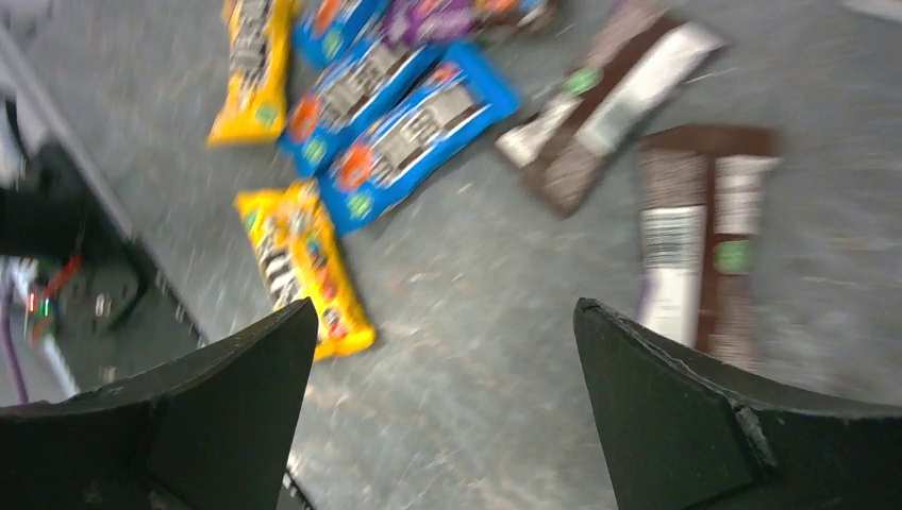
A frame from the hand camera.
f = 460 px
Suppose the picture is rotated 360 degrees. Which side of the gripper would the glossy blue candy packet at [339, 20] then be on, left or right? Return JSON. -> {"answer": "left"}
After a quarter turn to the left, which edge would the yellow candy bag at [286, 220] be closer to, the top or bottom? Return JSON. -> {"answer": "bottom"}
